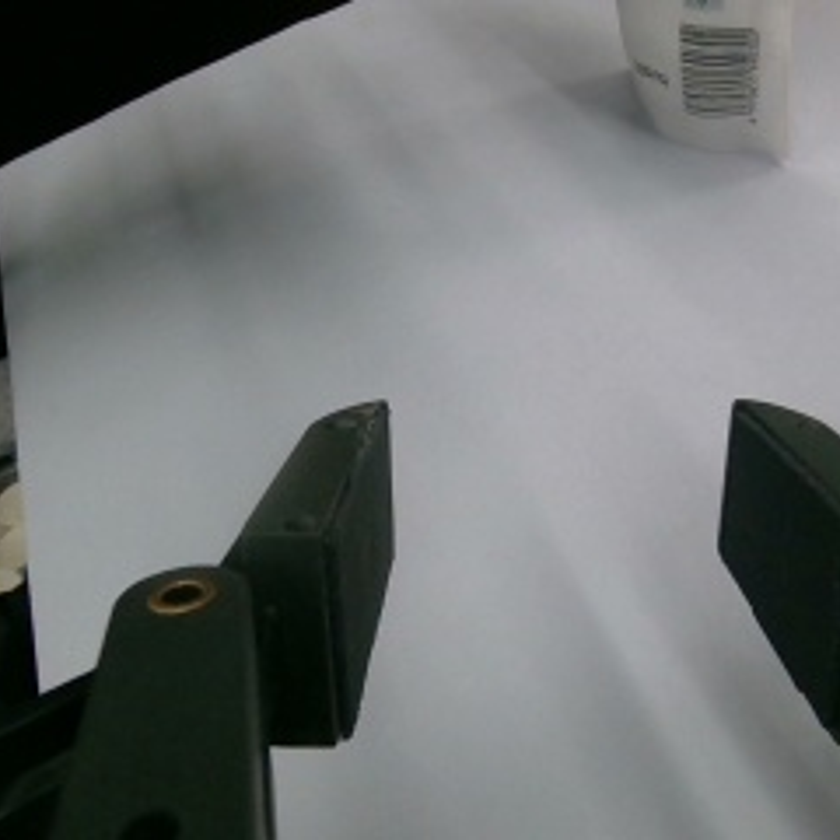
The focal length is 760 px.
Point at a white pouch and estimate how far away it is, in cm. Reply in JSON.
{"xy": [705, 43], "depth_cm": 24.2}
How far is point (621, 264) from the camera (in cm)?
24.9
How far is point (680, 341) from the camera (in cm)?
22.4
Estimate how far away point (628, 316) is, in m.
0.235
